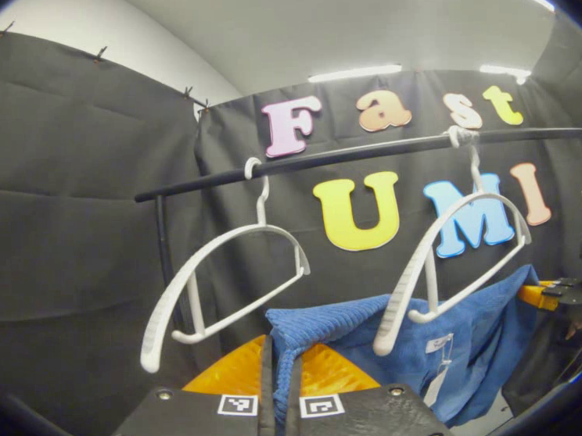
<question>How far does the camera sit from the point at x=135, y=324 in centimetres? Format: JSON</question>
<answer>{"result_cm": 68.1}</answer>
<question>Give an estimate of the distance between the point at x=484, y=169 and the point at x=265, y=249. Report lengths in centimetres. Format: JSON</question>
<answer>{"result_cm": 96.9}</answer>
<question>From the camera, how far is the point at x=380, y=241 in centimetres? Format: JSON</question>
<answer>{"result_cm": 90.2}</answer>
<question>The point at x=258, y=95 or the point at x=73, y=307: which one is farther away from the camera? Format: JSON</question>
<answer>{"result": "point at x=258, y=95"}</answer>
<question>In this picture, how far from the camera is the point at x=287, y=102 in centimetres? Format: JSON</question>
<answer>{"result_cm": 111.0}</answer>
